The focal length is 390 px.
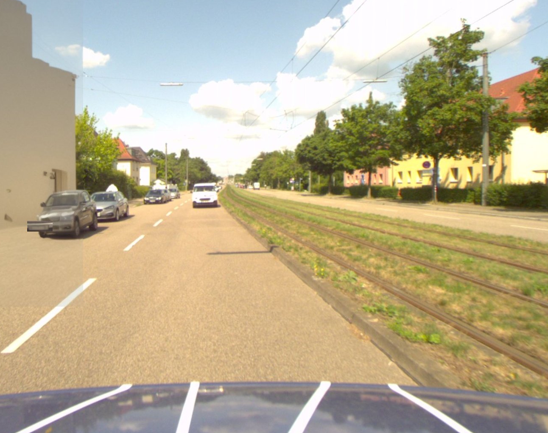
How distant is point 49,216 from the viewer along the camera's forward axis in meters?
10.2

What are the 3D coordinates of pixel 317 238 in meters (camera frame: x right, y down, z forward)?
(1.14, 0.66, 12.42)

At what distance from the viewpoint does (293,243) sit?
11502 mm

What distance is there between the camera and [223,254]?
964cm

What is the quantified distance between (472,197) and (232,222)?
900 inches

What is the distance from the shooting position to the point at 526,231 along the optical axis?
17.3 metres

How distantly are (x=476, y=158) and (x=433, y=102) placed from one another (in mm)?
5565

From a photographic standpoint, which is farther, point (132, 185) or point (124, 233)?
point (132, 185)

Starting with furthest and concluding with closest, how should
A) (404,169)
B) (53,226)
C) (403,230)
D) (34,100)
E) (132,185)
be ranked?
(404,169) > (132,185) > (34,100) > (403,230) > (53,226)

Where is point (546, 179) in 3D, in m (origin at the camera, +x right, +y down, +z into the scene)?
(20.18, -3.08, 34.76)

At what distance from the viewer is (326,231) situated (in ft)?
47.1

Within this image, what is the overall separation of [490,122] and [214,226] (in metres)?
23.3

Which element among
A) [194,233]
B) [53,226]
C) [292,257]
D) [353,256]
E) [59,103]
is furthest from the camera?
[59,103]

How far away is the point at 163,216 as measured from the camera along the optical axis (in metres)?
20.8

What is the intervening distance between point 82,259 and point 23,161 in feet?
72.8

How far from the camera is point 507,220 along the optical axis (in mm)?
23276

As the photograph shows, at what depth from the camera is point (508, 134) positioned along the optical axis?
99.6 ft

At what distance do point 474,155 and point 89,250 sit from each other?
1449 inches

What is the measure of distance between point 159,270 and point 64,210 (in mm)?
5589

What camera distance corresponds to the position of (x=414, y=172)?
48.8 m

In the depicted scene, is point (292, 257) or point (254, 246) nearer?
point (292, 257)

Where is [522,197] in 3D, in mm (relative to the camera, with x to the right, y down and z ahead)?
(14736, -1298, 27616)

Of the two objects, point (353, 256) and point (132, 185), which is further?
point (132, 185)
